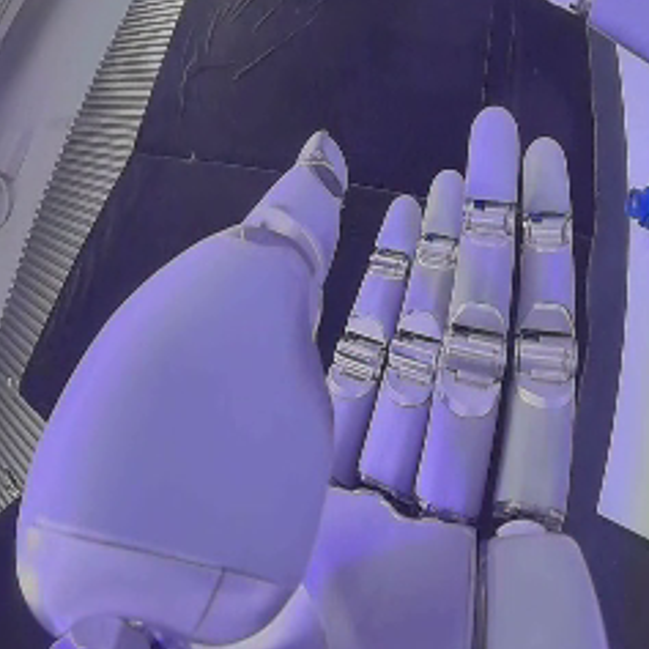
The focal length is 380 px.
Depth-wise, how much farther is the point at (58, 119) than the point at (146, 99) in cm? Just the number. -> 25.0
For this image, determine the depth of the point at (135, 157). (in cm) Just the number. -> 108.0
Work out which of the point at (12, 288) and the point at (253, 86) is closer to the camera. -> point at (253, 86)
Tell me the distance from the camera to the point at (217, 34). (in cm) Just the number. -> 104.6
distance from camera to the point at (190, 105) in cm? Just the number. -> 102.6
